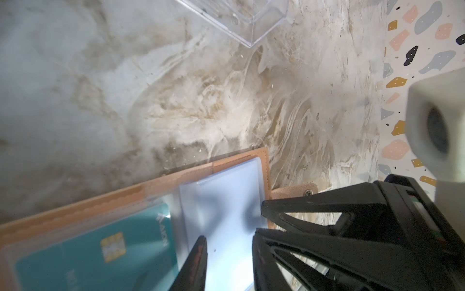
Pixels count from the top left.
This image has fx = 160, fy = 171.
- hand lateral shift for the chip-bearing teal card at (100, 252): 57mm left.
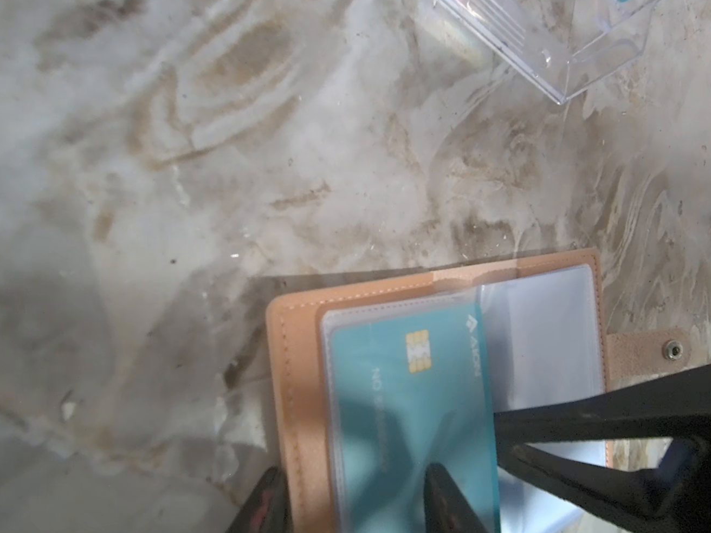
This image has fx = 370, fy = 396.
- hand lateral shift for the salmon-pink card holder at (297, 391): 14mm left.
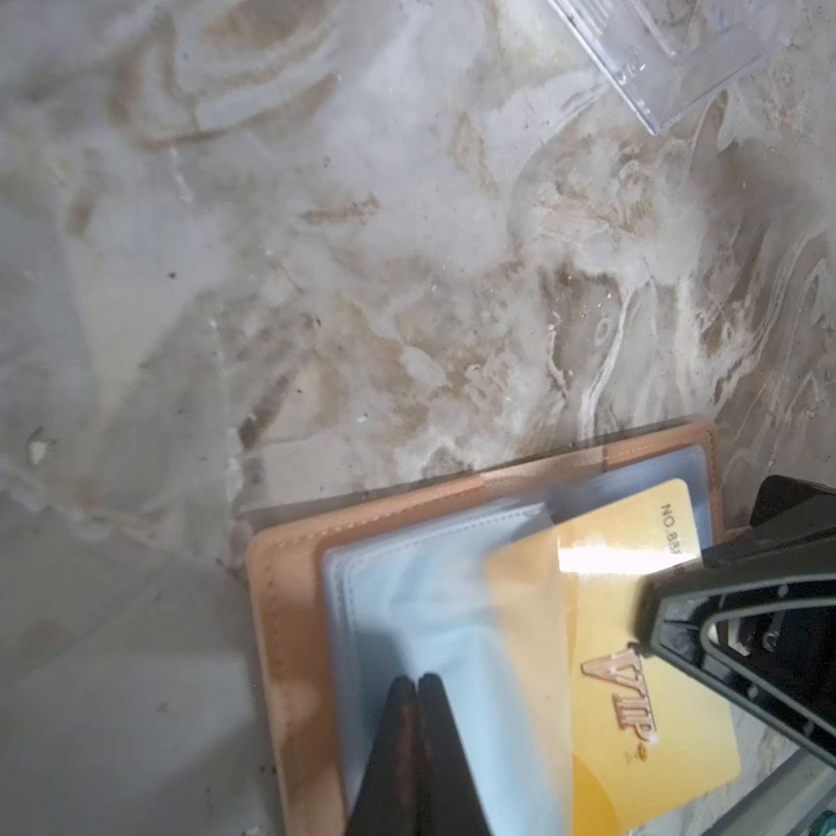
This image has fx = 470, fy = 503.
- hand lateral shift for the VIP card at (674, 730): 70mm right.
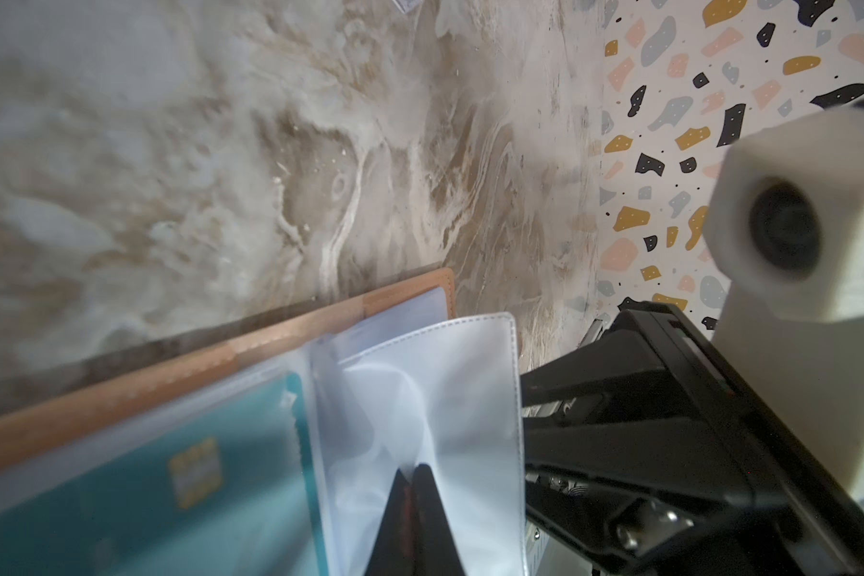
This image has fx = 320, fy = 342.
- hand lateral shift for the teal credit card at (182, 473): 44mm left.
